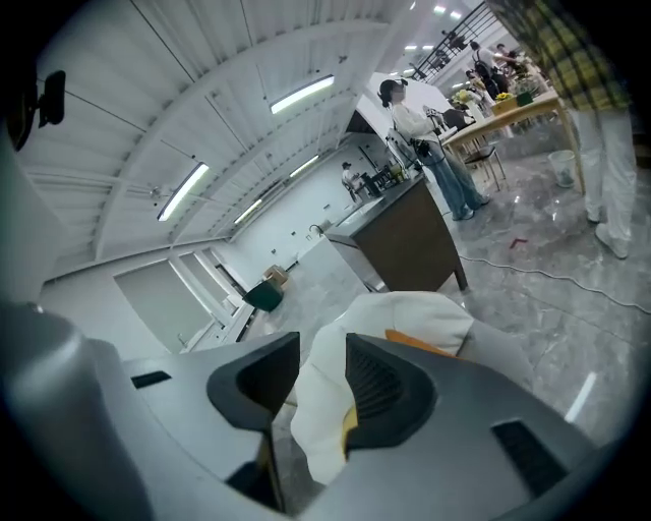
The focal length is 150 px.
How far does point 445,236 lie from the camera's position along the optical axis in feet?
2.282

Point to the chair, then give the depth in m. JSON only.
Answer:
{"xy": [407, 311], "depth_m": 0.427}

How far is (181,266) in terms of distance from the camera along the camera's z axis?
2.940 meters

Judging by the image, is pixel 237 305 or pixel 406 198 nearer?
pixel 406 198

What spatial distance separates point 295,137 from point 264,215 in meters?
2.448

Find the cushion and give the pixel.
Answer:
(419, 344)

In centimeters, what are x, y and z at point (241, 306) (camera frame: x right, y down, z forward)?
(-245.7, 147.3, 409.7)

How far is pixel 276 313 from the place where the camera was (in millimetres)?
3076

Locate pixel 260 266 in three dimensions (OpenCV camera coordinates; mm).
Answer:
(-2103, 302, 4828)

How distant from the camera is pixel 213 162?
217.7cm

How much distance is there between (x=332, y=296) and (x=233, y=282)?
406.7cm

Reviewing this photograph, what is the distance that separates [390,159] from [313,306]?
5.264 meters

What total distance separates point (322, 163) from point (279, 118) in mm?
2345

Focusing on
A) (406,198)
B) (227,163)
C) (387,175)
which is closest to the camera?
(406,198)

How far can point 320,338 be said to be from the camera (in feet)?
2.172

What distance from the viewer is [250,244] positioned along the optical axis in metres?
4.731

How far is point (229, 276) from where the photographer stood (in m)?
4.641

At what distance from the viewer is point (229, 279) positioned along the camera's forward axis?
453.6cm

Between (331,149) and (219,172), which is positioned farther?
(331,149)
